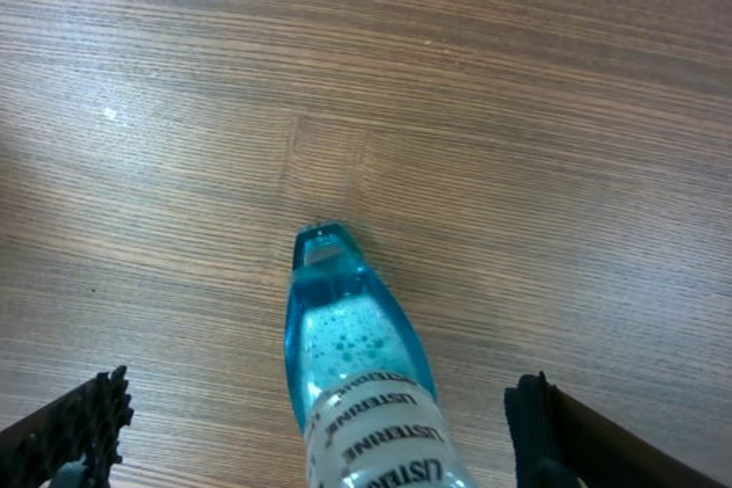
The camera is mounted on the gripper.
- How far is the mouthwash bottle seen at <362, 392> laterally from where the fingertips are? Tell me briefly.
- Roughly 1.0 centimeters right for the mouthwash bottle seen at <362, 392>.
